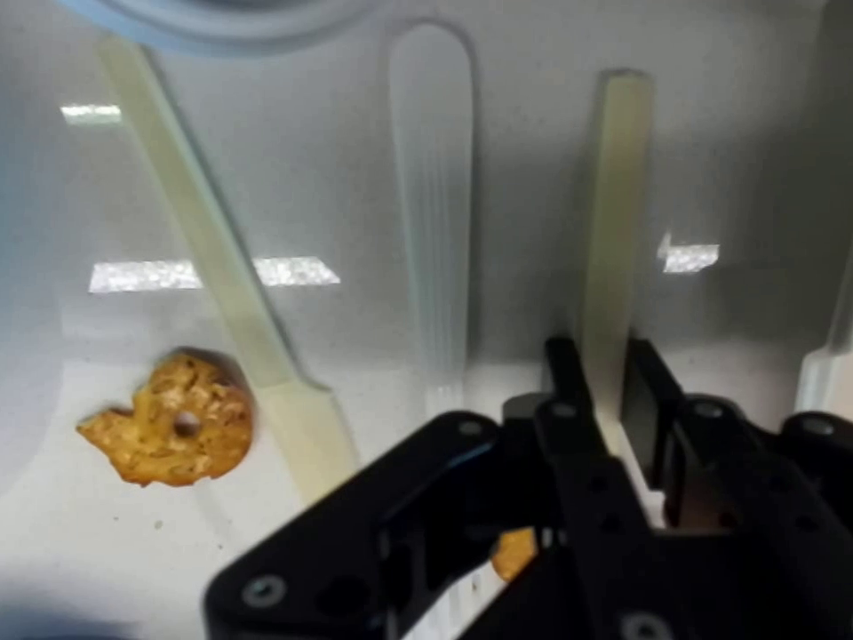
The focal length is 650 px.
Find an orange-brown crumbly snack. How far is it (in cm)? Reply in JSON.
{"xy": [168, 454], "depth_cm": 16.3}
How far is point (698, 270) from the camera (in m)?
0.162
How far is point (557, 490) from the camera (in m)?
0.095
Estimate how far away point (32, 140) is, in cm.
13.4
